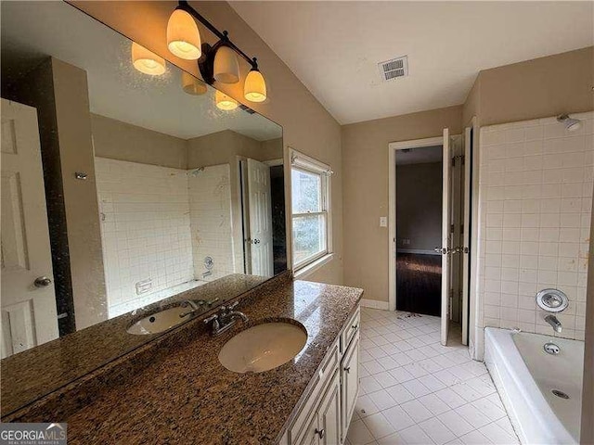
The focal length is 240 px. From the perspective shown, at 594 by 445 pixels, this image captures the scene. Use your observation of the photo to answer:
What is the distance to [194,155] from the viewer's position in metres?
1.16

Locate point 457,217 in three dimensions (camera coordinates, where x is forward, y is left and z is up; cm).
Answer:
(263, -174, 6)

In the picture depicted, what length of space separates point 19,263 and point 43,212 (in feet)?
0.45

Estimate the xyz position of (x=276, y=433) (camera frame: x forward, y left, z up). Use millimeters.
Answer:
(598, 51, -520)

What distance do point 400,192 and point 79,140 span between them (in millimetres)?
6562

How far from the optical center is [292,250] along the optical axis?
195cm

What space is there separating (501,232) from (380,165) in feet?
4.74

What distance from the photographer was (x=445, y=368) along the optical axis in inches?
79.7

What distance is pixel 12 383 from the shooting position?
0.59m

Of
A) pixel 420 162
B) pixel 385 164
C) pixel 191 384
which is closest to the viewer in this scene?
pixel 191 384

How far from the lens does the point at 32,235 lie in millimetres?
626

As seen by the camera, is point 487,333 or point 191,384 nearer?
point 191,384

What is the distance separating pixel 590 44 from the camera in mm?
1669

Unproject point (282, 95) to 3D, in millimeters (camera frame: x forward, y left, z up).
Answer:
(1825, 108, 960)

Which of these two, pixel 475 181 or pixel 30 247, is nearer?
pixel 30 247

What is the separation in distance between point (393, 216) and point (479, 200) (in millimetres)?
1038

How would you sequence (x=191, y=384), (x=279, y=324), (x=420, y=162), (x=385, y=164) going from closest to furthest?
(x=191, y=384) < (x=279, y=324) < (x=385, y=164) < (x=420, y=162)

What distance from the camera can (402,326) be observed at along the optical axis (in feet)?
8.89

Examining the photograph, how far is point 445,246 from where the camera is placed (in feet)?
7.38

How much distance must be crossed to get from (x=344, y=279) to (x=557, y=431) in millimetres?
2332

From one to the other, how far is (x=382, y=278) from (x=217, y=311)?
98.1 inches

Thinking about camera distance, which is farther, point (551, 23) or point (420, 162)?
point (420, 162)

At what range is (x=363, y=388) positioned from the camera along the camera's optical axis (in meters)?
1.82
